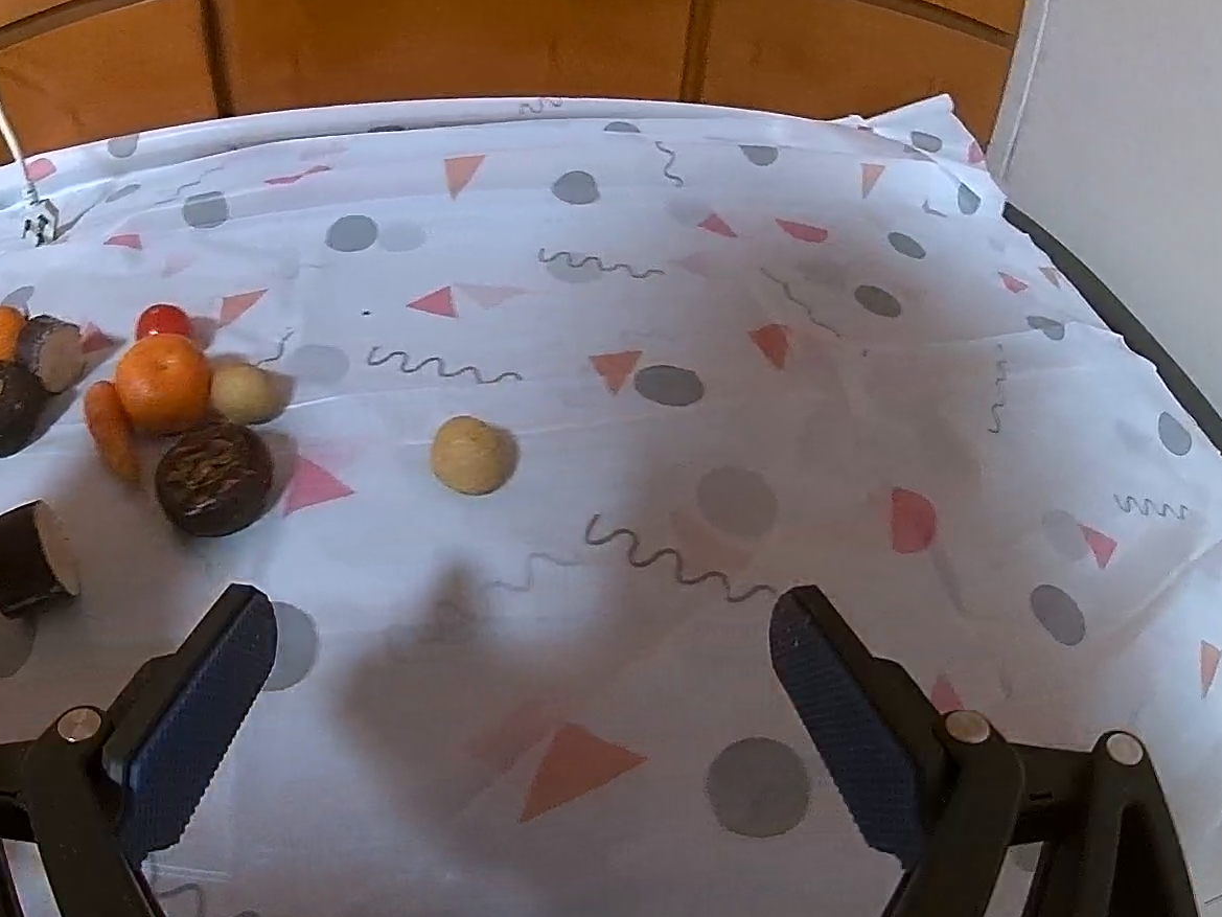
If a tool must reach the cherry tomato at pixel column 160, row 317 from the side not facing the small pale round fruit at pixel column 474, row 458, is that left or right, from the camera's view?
Left.
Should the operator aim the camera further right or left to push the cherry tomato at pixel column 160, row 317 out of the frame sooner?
Right.
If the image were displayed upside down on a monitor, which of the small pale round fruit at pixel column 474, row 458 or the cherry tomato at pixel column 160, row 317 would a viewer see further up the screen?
The small pale round fruit.
